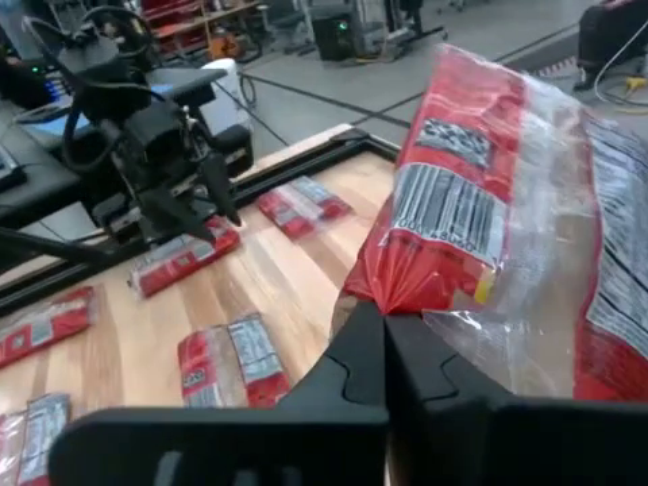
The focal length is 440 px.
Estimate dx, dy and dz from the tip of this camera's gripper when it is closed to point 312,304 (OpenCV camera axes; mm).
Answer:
(-25, 53, 408)

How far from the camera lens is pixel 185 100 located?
1.073 metres

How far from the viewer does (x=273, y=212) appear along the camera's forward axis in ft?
2.306

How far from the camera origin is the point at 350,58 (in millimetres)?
4810

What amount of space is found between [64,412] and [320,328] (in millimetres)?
282

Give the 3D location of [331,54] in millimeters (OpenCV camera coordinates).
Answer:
(84, -2109, 4919)

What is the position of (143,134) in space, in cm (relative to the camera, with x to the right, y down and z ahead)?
(-17.5, -10.5, 42.7)

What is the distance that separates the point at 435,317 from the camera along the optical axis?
104 mm

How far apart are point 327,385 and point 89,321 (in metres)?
0.630

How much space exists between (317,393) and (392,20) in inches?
206.86

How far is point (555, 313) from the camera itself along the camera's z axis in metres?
0.121

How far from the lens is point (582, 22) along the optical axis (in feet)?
9.210

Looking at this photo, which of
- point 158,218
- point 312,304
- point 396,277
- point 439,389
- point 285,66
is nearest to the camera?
point 439,389

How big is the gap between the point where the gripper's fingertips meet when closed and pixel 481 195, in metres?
0.051

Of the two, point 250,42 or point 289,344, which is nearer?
point 289,344

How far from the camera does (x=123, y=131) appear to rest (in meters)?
0.450

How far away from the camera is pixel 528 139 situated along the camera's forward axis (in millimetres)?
146

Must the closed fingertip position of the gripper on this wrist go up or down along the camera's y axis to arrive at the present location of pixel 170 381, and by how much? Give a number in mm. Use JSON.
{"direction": "down", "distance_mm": 131}

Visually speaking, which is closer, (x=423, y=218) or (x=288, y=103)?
(x=423, y=218)

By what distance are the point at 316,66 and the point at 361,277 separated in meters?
5.204

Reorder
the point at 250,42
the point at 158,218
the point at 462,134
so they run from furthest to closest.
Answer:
1. the point at 250,42
2. the point at 158,218
3. the point at 462,134

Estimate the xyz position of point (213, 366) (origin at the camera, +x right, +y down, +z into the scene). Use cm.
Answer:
(-11.3, 12.8, 45.2)

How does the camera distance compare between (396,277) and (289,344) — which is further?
(289,344)

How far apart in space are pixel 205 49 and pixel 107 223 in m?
5.895

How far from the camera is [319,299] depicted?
52.1 centimetres

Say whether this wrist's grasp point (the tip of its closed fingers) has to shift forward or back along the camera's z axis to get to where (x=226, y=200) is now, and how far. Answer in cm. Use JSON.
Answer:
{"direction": "forward", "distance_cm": 36.3}

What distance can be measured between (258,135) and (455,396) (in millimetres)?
3728
